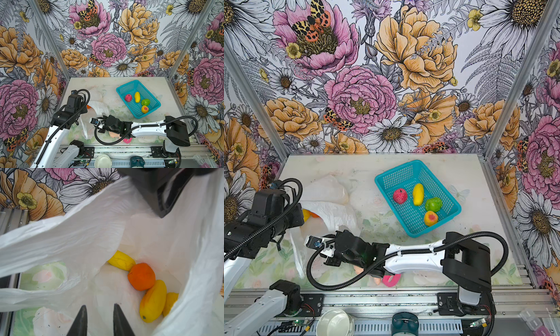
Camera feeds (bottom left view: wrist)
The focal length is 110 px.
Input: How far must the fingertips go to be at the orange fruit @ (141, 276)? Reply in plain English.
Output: About 26.2 cm.
